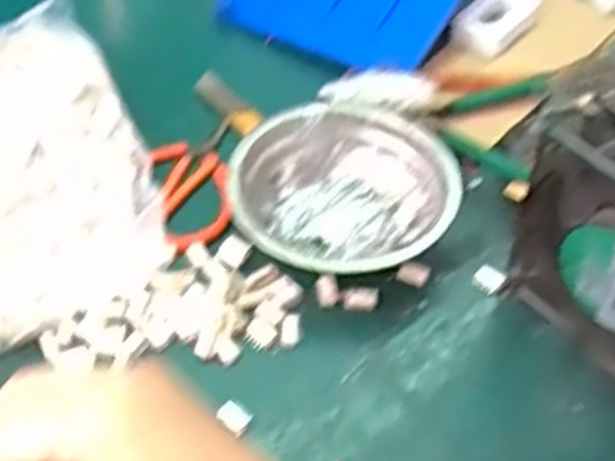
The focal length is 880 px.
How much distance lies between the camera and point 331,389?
1.487 feet

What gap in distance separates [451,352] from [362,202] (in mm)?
116

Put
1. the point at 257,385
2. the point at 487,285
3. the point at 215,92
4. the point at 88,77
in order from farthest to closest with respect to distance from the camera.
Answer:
1. the point at 215,92
2. the point at 88,77
3. the point at 487,285
4. the point at 257,385

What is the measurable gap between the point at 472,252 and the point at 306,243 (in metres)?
0.098

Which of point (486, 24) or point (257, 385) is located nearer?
point (257, 385)

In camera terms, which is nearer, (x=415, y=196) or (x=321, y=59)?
(x=415, y=196)

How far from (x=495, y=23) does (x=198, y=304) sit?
33.3 centimetres

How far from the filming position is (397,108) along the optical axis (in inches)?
22.38

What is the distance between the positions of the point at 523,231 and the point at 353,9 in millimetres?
250

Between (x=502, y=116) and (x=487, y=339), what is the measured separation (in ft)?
0.571

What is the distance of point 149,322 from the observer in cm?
47.4

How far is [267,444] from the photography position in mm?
433

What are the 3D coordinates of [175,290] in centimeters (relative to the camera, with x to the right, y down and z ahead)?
(-7.3, 3.4, 48.7)

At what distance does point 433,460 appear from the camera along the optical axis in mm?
429

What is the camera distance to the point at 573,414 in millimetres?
443

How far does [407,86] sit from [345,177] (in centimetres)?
7.3

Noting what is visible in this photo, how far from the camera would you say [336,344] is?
18.55 inches

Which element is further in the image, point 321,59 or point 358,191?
point 321,59

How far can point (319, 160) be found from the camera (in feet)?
1.804

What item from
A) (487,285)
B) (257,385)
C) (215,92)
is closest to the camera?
(257,385)

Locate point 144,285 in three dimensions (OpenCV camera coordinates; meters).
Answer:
(-0.091, 0.031, 0.488)

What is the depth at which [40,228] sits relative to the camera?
0.505 m

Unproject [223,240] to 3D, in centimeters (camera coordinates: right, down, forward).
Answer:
(-4.9, 0.6, 51.4)
